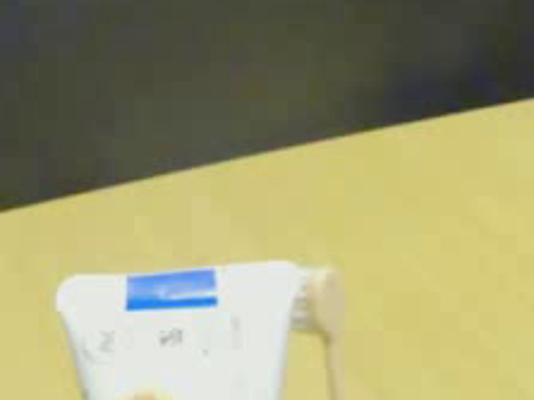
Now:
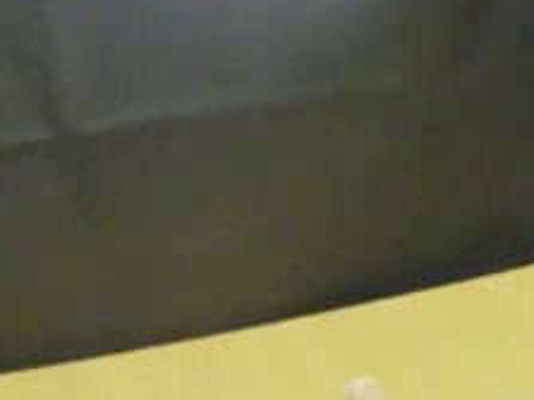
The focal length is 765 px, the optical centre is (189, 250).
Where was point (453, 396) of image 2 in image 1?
[357, 268]
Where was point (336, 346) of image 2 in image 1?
[224, 209]
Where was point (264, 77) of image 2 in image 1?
out of view
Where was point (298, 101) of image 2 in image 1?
out of view
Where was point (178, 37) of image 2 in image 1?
out of view
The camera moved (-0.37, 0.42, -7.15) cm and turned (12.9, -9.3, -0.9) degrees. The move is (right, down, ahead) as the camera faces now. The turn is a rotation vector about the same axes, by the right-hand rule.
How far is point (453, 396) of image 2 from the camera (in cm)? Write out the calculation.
Match in image 1: (357, 268)
Lens distortion: too large to triangulate
Estimated depth ≈ 56.6 cm
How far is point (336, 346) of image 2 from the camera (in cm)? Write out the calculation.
Match in image 1: (224, 209)
Lens distortion: too large to triangulate
Estimated depth ≈ 65.8 cm
